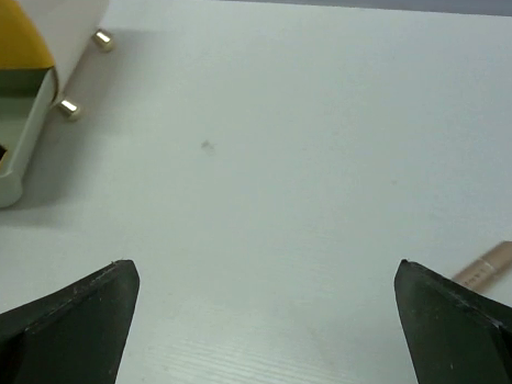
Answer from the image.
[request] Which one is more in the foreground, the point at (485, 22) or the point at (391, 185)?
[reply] the point at (391, 185)
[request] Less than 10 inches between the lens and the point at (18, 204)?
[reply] no
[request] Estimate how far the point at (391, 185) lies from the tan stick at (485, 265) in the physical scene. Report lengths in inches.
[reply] 4.4 inches
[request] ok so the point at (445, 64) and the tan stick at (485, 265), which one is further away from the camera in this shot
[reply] the point at (445, 64)
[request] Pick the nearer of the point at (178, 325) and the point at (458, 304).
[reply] the point at (458, 304)
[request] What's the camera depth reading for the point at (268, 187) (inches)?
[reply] 17.1 inches
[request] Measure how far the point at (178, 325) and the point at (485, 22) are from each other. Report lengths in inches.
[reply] 19.2 inches
